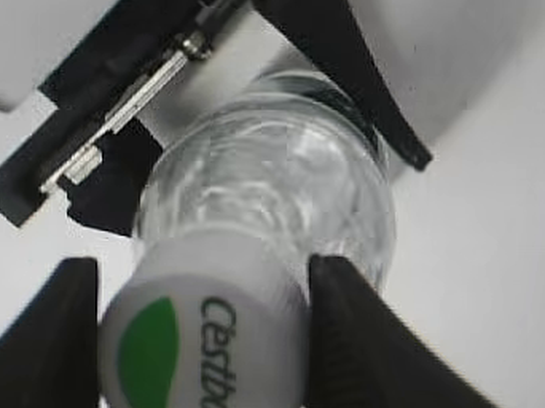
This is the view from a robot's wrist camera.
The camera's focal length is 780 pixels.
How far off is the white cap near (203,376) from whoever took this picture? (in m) around 0.106 meters
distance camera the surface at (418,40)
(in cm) around 26.2 centimeters
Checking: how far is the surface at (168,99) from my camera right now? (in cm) around 28.1 centimeters
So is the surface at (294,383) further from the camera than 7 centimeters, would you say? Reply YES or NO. YES
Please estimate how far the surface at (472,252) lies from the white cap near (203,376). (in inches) around 7.5 inches
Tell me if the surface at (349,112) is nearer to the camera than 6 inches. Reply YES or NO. NO
